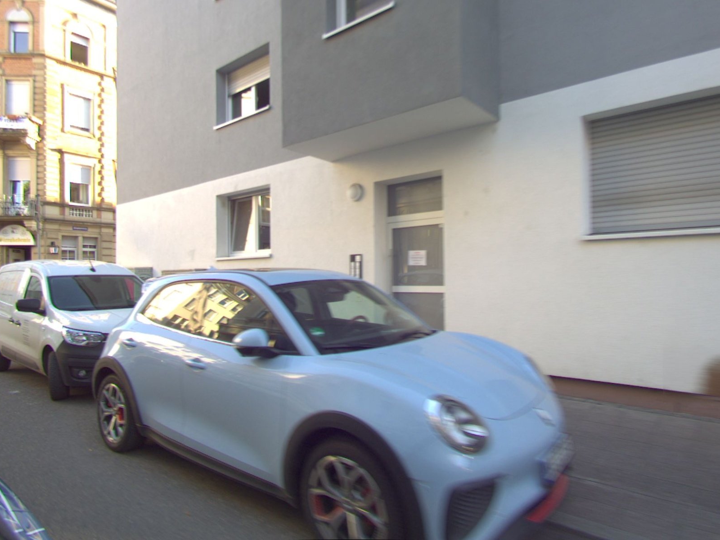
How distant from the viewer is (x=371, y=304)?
3433 mm

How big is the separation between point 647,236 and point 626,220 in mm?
408

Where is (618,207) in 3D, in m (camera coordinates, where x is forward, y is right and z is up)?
(4.95, 2.83, 0.66)

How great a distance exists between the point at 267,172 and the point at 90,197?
20932 mm

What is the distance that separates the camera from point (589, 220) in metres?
5.00

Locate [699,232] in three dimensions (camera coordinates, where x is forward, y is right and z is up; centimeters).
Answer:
(429, 322, 34)

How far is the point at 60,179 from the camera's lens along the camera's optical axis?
23282 millimetres

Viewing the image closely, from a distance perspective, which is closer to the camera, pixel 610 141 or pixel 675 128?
pixel 675 128

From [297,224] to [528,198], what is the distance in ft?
13.0

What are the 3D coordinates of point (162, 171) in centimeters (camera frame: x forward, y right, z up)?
(1088, -481, 233)

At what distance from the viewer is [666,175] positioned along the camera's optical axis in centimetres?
467

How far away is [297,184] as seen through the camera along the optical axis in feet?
25.7

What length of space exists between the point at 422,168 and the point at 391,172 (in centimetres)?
55

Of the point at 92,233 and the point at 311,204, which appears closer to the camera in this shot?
the point at 311,204

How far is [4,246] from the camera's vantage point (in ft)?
73.9

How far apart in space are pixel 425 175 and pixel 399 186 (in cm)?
61

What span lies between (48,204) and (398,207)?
75.5 feet

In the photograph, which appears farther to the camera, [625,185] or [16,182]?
[16,182]

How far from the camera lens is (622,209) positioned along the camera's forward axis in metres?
4.93

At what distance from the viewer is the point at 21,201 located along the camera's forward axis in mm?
22904

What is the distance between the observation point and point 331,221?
727cm

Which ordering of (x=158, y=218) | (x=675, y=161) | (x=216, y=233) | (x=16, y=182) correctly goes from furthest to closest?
1. (x=16, y=182)
2. (x=158, y=218)
3. (x=216, y=233)
4. (x=675, y=161)

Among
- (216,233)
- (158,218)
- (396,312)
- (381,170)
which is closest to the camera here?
(396,312)
